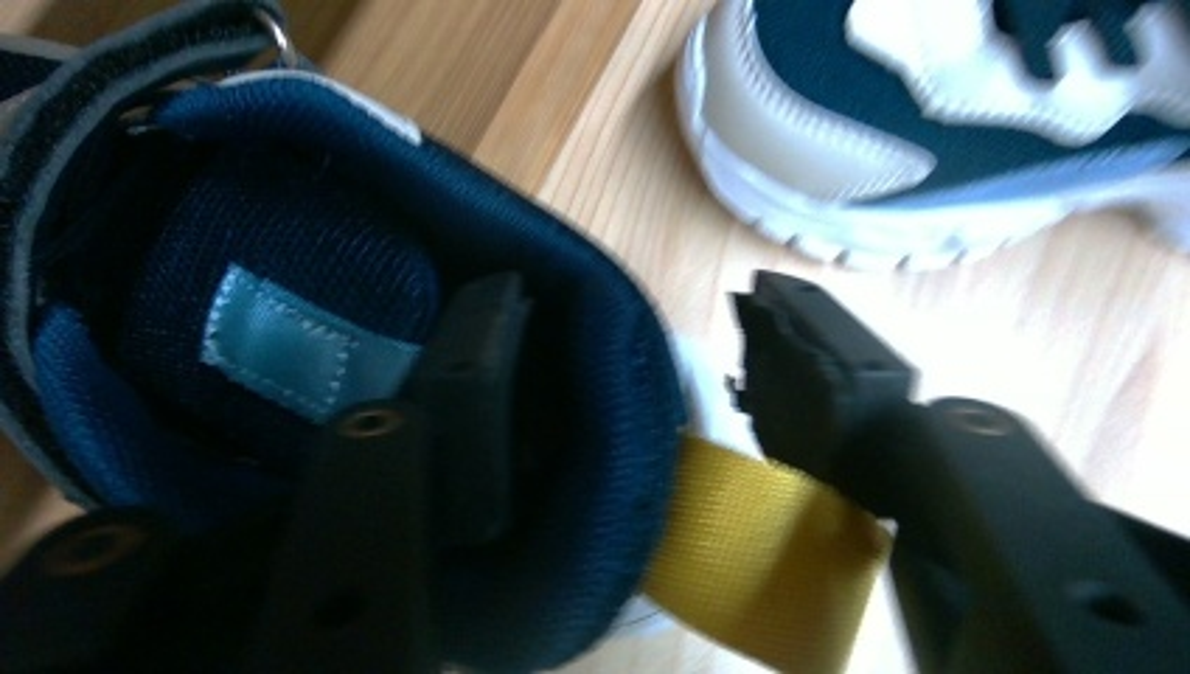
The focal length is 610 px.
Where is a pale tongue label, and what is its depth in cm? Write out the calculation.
Position in the image: (321, 366)
Edges: (281, 404), (323, 309)
Size in the image = √((323 - 281)² + (404 - 309)²) = 104 px
Physical size ≈ 2.0 cm
Distance from the camera = focal length × physical size / size in the image = 610 × 2.0 / 104 = 11.7 cm
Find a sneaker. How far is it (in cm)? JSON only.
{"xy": [907, 127], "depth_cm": 14.0}
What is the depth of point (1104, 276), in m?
0.182
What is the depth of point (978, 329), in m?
0.178
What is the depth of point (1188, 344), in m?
0.178
